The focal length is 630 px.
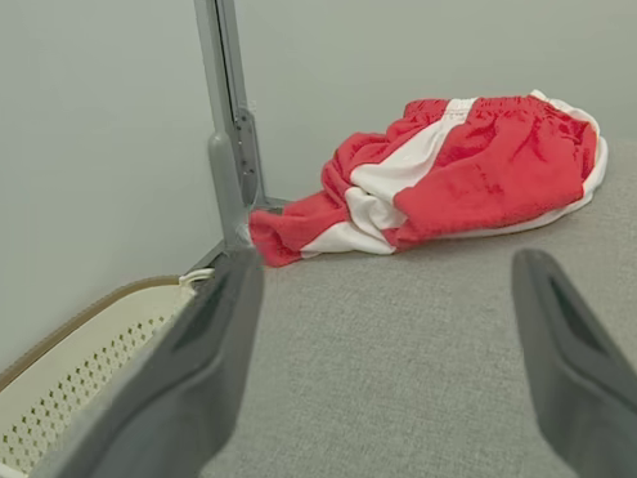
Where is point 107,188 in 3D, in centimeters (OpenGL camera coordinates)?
(-24.2, 5.8, -74.1)

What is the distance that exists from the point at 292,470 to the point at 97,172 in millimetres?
540

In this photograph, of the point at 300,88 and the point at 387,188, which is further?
the point at 300,88

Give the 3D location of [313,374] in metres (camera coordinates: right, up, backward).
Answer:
(-0.002, -0.067, -0.311)

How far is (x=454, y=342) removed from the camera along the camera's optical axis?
31.4 cm

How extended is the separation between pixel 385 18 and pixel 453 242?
571 mm

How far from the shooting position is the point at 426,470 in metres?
0.26

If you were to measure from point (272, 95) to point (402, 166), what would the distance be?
640 millimetres

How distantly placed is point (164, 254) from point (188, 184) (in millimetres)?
102

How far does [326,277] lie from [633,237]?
0.19 meters

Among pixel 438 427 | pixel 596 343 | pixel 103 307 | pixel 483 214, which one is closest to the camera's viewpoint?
pixel 596 343

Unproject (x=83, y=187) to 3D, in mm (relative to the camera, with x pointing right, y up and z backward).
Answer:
(-258, 57, -708)

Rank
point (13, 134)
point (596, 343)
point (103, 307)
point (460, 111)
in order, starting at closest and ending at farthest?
point (596, 343), point (460, 111), point (13, 134), point (103, 307)

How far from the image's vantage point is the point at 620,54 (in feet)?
2.49

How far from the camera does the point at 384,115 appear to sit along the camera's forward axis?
0.94m

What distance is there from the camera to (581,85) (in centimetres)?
79.8

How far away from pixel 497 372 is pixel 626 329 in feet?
0.24

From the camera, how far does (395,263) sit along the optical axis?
0.38 meters

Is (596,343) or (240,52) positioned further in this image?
(240,52)

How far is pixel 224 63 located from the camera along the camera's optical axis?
3.267ft

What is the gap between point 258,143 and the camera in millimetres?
1066

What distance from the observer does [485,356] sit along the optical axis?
30.3 cm

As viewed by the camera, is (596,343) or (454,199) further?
(454,199)
